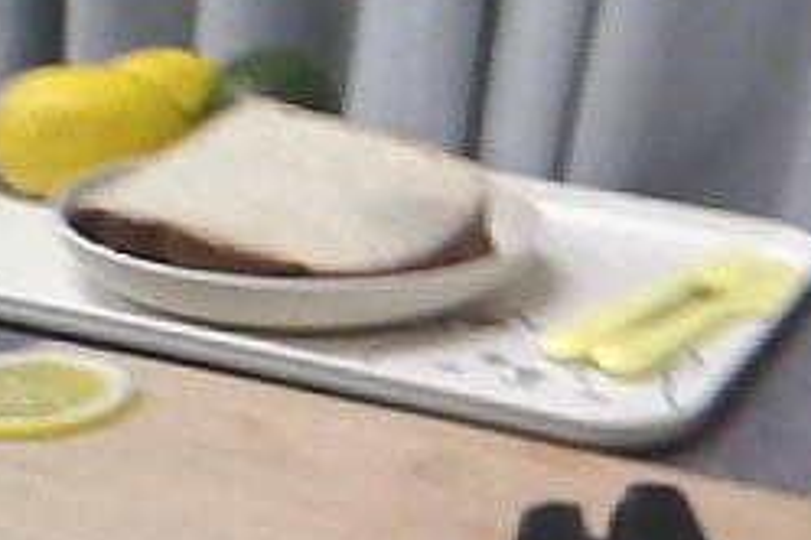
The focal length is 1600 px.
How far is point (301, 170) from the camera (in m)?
0.63
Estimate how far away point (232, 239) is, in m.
0.59
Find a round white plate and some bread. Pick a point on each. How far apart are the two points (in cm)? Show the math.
Round white plate: at (190, 294), depth ≈ 57.2 cm
Bread: at (268, 190), depth ≈ 61.8 cm
Gap in the image plane ≈ 4.1 cm
Depth gap = 61.8 - 57.2 = 4.6 cm
Distance = sqrt(gap in the image plane^2 + depth gap^2) = sqrt(4.1^2 + 4.6^2) = 6.2 cm
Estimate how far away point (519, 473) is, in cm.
46.4
